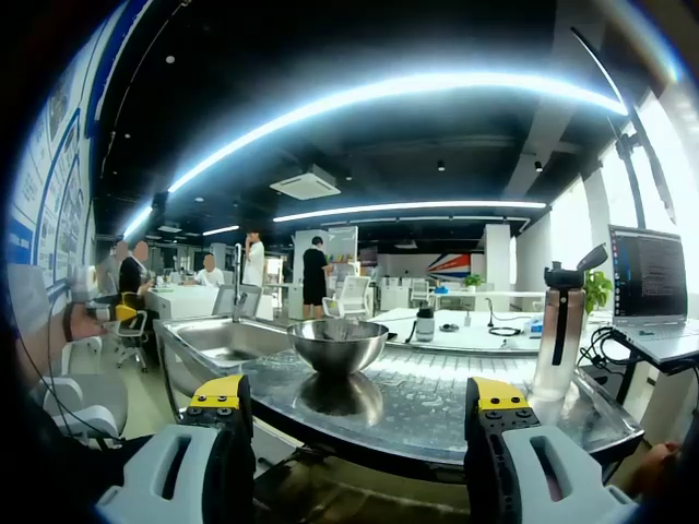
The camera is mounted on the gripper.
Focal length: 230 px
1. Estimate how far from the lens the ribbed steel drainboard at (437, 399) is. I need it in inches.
12.0 inches
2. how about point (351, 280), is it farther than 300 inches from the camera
no
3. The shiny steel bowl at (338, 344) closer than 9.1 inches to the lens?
no
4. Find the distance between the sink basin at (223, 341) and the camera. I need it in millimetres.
764 millimetres
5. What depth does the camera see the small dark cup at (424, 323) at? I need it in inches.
32.8 inches
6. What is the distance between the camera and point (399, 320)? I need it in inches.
48.3 inches
